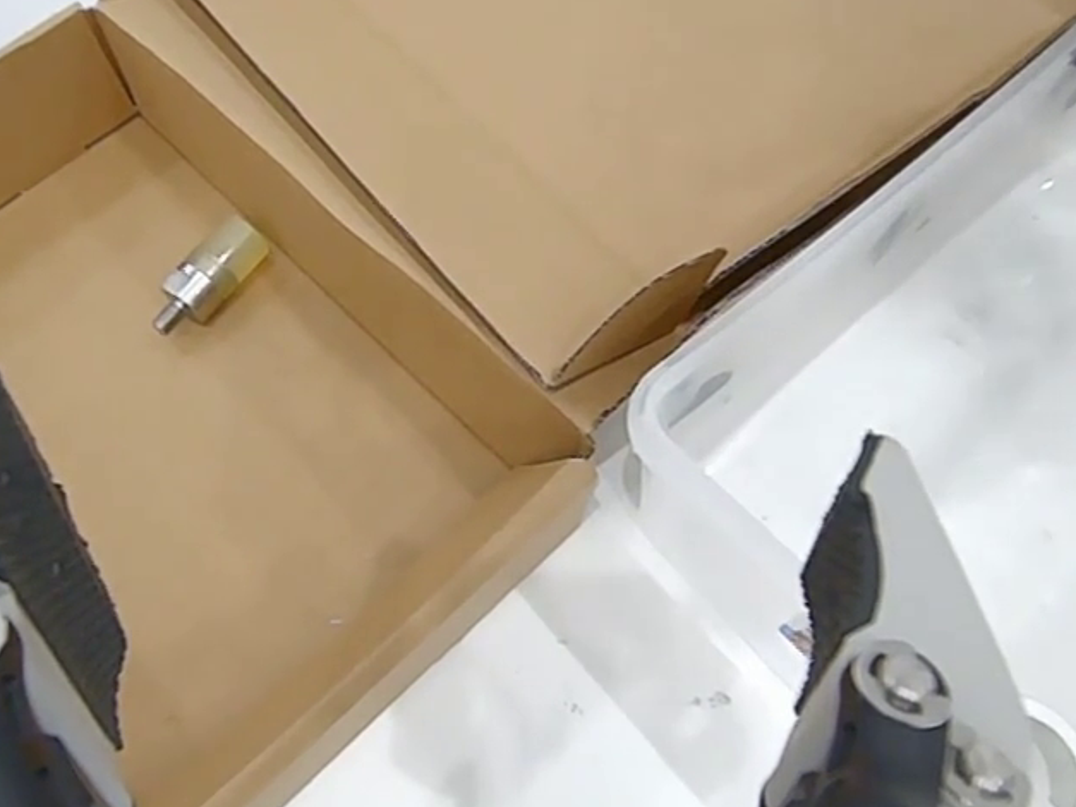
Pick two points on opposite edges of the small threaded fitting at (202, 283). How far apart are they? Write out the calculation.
Actual span ≈ 6.2 cm
Endpoints: (156, 331), (256, 230)
Span in pixels = √((256 - 156)² + (331 - 230)²) = 142 px
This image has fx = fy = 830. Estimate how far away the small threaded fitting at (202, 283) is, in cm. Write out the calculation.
Depth = focal length · actual span / span in pixels = 830 · 6.2 / 142 = 36.2 cm
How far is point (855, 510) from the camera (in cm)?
11.0
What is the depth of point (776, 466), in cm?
31.4
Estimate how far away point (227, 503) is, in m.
0.33
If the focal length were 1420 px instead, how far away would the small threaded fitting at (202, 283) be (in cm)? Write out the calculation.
Depth = focal length · actual span / span in pixels = 1420 · 6.2 / 142 = 62.0 cm
